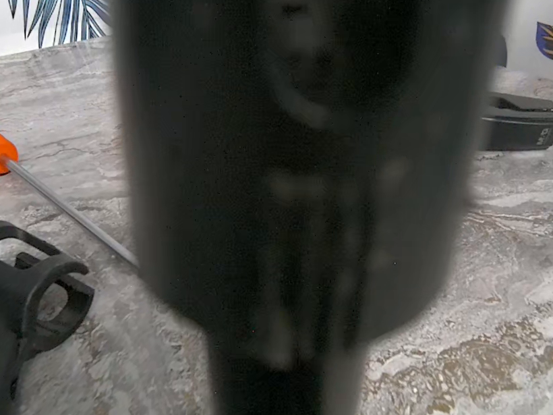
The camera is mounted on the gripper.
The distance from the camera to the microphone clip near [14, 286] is 6.6 inches.
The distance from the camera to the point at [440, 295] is 8.8 inches.
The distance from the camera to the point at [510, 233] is 10.6 inches.
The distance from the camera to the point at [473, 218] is 11.1 inches.
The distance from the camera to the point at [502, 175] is 12.9 inches.
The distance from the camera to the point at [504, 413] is 6.8 inches.
